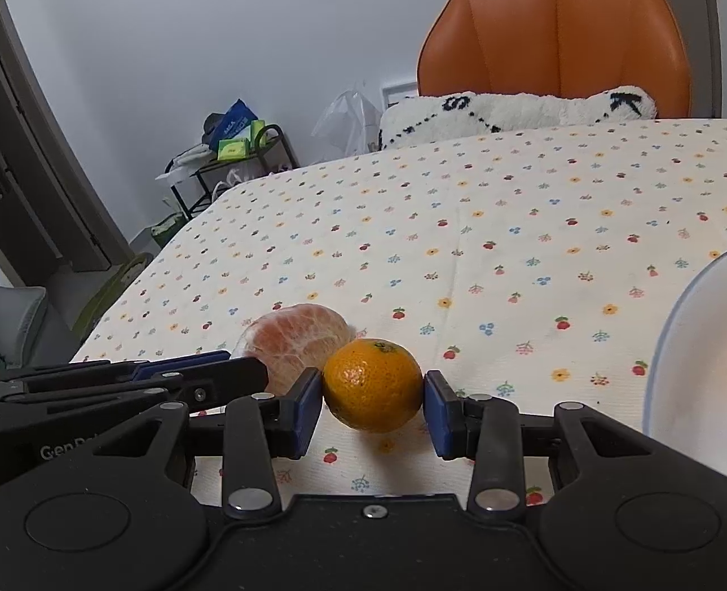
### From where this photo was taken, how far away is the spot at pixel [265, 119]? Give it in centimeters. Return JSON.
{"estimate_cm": 178.0}

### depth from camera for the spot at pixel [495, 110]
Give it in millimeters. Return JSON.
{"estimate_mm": 574}

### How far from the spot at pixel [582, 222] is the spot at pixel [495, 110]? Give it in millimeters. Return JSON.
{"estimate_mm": 419}

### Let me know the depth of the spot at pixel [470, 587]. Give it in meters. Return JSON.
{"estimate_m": 0.041}

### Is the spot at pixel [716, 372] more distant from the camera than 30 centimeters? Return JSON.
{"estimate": false}

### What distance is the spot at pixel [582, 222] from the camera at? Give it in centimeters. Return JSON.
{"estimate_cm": 23.3}

